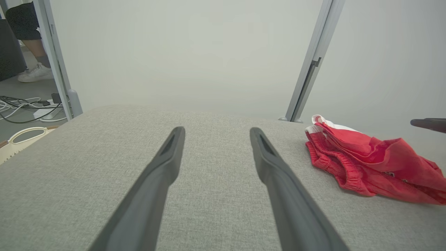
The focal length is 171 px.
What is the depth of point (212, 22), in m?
0.604
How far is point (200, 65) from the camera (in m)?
0.678
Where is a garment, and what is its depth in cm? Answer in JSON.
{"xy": [365, 157], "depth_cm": 23.1}
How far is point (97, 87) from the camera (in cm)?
76.0
